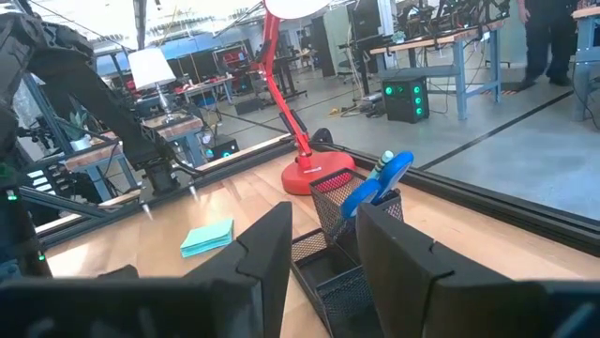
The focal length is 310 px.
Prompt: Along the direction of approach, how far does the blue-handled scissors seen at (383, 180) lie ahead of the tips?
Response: Around 126 millimetres to go.

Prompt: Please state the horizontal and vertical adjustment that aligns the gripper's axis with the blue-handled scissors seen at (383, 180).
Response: It's 55 millimetres right and 38 millimetres down.

